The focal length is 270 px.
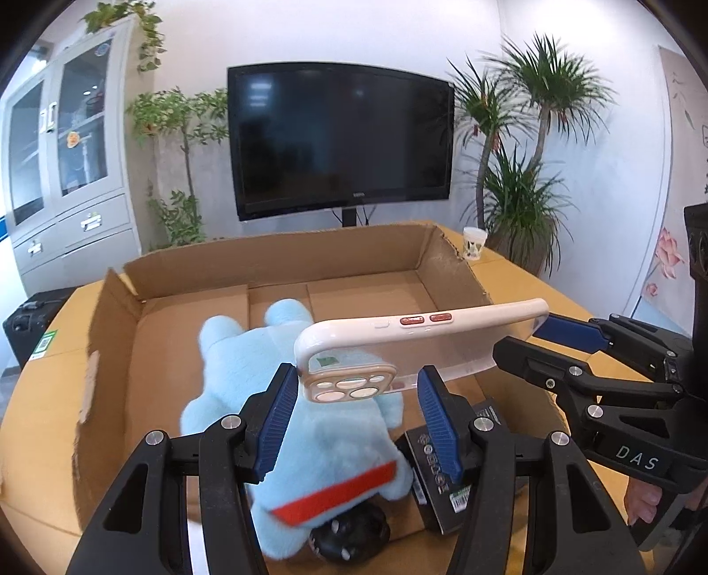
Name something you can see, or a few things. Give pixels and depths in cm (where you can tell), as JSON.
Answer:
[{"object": "black ball", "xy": [349, 535]}, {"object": "light blue plush toy", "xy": [325, 450], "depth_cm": 16.1}, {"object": "pink-rimmed clear phone case", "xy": [416, 345]}, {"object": "open cardboard box", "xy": [274, 256], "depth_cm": 37.3}]

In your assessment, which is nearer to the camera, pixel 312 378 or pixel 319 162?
pixel 312 378

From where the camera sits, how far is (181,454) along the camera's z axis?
6.2 cm

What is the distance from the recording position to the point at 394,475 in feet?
0.583

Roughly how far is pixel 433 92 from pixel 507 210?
742 mm

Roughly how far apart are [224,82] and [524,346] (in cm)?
139.0

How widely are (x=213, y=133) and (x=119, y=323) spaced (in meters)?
1.101

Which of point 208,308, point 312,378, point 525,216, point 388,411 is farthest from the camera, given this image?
point 525,216

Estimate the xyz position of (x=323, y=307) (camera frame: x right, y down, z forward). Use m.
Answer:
(-0.038, 0.011, 0.372)

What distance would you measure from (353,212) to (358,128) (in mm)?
433

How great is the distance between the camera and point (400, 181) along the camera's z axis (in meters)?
1.317

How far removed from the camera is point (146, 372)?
0.263 m

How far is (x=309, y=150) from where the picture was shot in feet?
3.570

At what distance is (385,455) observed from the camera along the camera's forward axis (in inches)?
7.06

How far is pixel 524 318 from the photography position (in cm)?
13.3

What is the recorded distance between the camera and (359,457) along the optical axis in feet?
0.543

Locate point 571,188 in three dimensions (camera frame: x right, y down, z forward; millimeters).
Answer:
(1343, -678, 1210)

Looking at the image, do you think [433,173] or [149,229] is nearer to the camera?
[149,229]
